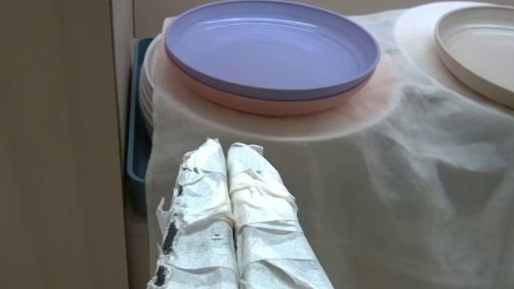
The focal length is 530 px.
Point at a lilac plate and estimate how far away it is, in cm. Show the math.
Pixel: (267, 49)
Edges: (165, 43), (379, 57)
Size in the image = √((379 - 165)² + (57 - 43)²) = 214 px
Actual size ≈ 19.9 cm
Distance from the camera = focal length × actual size / size in the image = 530 × 19.9 / 214 = 49.3 cm
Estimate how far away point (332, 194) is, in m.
0.430
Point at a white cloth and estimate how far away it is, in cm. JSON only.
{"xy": [499, 219], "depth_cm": 45.8}
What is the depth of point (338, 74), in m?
0.485
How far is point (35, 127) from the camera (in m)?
0.356
